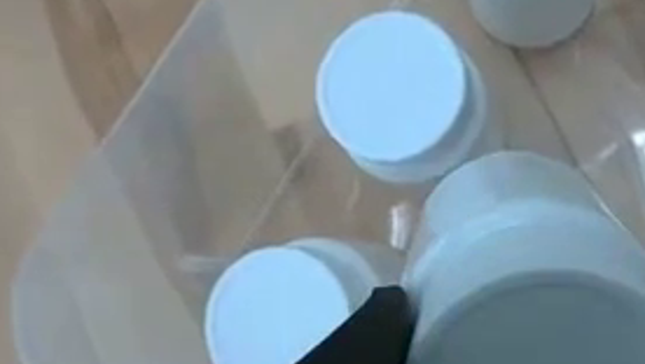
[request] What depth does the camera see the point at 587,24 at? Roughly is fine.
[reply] 24 cm.
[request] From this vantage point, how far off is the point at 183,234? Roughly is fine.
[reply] 28 cm.
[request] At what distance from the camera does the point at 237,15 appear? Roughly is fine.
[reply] 28 cm.
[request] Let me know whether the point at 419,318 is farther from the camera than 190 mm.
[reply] No.
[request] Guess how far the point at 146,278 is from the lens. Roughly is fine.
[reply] 28 cm.
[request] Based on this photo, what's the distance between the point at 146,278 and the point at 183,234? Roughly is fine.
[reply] 2 cm.
